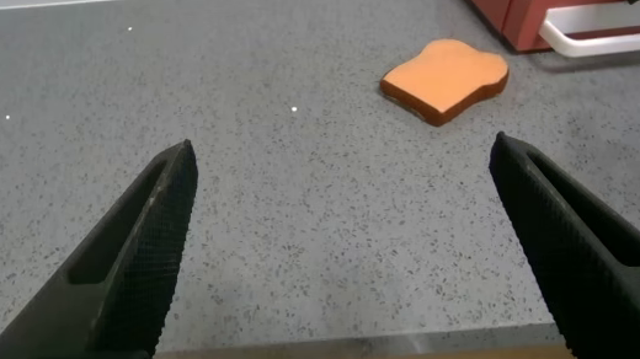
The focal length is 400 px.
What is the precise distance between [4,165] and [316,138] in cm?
30.2

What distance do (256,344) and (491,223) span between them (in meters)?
0.19

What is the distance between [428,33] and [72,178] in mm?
435

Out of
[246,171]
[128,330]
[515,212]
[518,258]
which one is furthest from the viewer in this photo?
[246,171]

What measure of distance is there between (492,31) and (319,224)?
1.194 feet

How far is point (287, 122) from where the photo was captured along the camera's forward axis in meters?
0.40

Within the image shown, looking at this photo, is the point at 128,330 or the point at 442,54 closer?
the point at 128,330

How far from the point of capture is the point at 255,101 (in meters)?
0.42

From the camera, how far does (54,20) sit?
0.58 metres

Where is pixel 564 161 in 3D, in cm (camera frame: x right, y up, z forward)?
(21.3, 1.6, 34.8)

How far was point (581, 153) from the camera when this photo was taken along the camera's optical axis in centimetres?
35.3

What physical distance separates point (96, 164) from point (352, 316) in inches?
10.82

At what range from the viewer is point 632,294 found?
70mm

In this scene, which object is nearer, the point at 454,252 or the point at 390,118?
the point at 454,252

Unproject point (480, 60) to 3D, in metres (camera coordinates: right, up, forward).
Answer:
(0.168, 0.125, 0.414)

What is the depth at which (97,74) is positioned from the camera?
1.557 ft

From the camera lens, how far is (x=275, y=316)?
0.27 meters

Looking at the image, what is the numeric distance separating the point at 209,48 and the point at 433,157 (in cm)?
32.1

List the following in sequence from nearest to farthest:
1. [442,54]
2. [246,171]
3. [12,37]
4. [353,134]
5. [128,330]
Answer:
1. [128,330]
2. [246,171]
3. [353,134]
4. [442,54]
5. [12,37]

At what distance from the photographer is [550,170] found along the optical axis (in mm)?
102

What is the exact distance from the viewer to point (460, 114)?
1.295ft

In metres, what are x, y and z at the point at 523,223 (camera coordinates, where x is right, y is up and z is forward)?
(0.054, -0.011, 0.105)

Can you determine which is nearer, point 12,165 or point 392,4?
point 12,165
